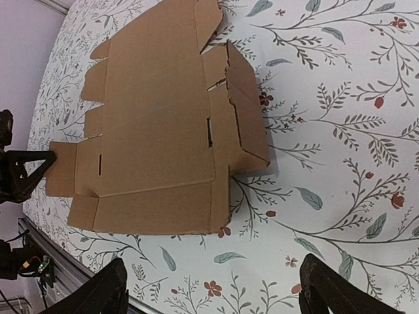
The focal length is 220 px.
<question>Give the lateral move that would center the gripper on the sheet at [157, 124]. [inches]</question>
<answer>2.3 in left.</answer>
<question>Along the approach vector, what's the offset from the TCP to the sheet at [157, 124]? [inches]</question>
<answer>6.8 in.</answer>
